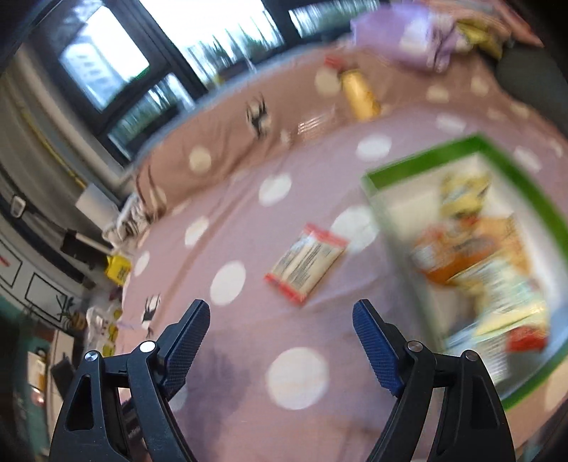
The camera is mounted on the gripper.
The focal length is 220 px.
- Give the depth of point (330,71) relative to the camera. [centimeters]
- approximately 40.9 cm
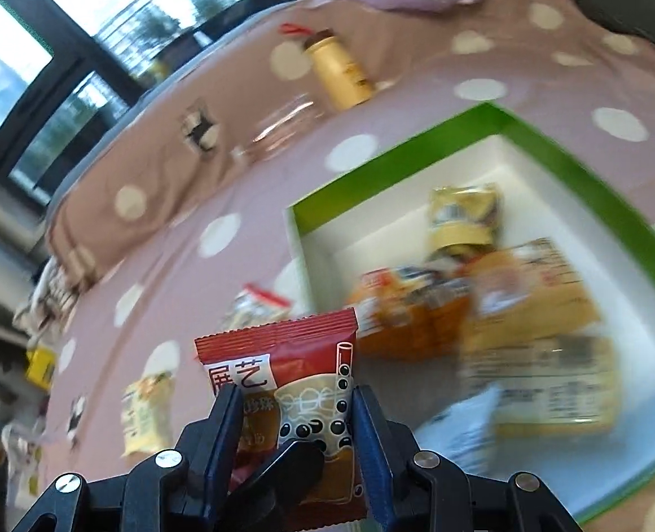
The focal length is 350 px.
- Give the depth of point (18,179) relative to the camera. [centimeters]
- approximately 98.5 cm
